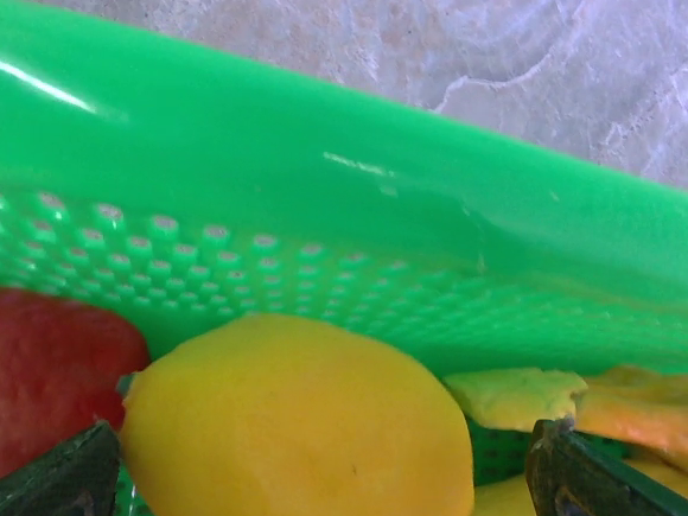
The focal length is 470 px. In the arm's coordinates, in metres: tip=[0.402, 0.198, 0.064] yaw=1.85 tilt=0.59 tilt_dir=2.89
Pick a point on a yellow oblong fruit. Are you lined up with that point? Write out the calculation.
Yellow oblong fruit: at (286, 438)
Going straight down, the gripper lands at: (322, 447)
Gap right in the image: about -0.008 m
Gap up in the image: about 0.003 m
Image right, in the arm's axes = (cos(yaw), sin(yaw)) = (cos(1.85), sin(1.85)) = (-0.276, 0.961)
Image up, in the arm's axes = (-sin(yaw), cos(yaw)) = (-0.961, -0.276)
Move = gap right * image right + gap up * image up = -0.008 * (-0.276, 0.961) + 0.003 * (-0.961, -0.276) = (-0.001, -0.009) m
Goal = tip + move = (0.402, 0.198) + (-0.001, -0.009) = (0.401, 0.189) m
Distance to move = sqrt((-0.001)^2 + (-0.009)^2) = 0.009 m
Lined up (within 0.02 m)? 0.009 < 0.02, so yes
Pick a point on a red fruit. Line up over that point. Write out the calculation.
Red fruit: at (27, 365)
Going straight down, the gripper lands at: (322, 447)
Gap right in the image: about -0.057 m
Gap up in the image: about 0.016 m
Image right, in the arm's axes = (cos(yaw), sin(yaw)) = (cos(1.85), sin(1.85)) = (-0.276, 0.961)
Image up, in the arm's axes = (-sin(yaw), cos(yaw)) = (-0.961, -0.276)
Move = gap right * image right + gap up * image up = -0.057 * (-0.276, 0.961) + 0.016 * (-0.961, -0.276) = (0.000, -0.059) m
Goal = tip + move = (0.402, 0.198) + (0.000, -0.059) = (0.402, 0.139) m
Distance to move = sqrt(0.000^2 + (-0.059)^2) = 0.059 m
Lined up already (within 0.02 m)? 0.059 >= 0.02, so no
